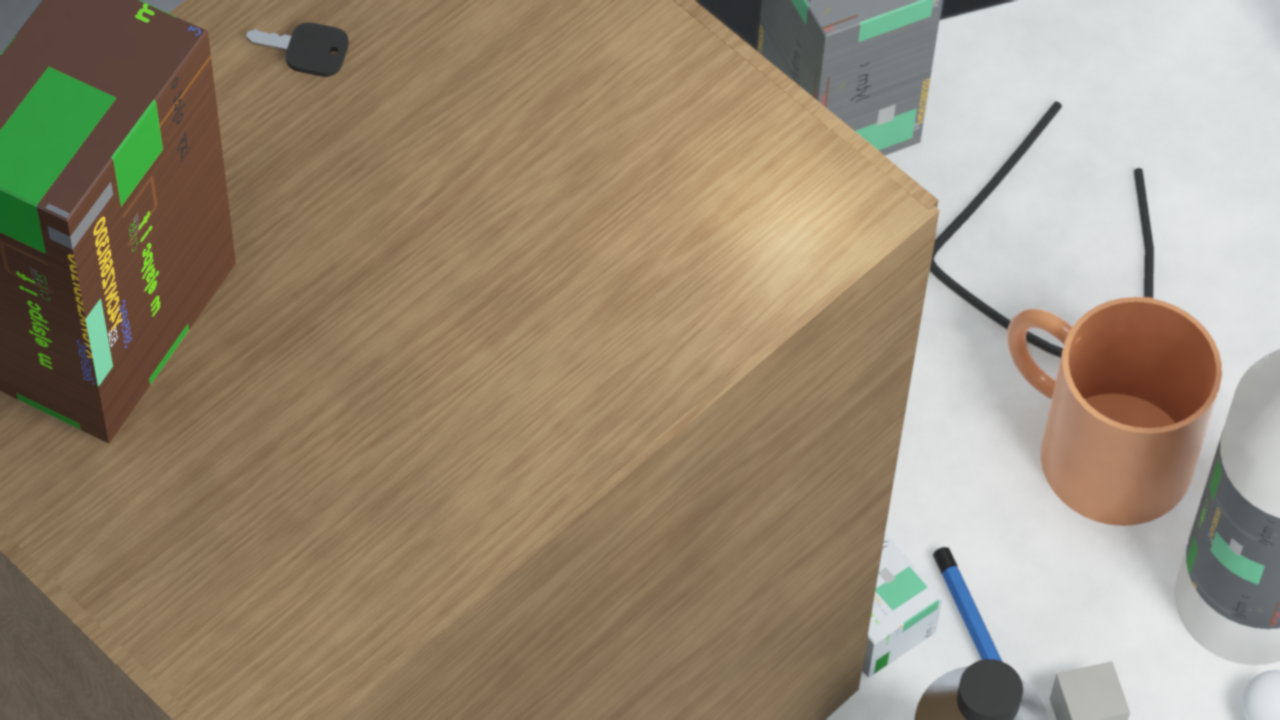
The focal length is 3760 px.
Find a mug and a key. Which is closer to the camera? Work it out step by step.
Mug: at (1129, 385), depth ≈ 198.3 cm
Key: at (308, 47), depth ≈ 156.1 cm
Comparison: 156.1 < 198.3
Answer: key
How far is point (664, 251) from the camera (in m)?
1.516
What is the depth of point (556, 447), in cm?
146.7
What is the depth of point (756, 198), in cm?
153.1
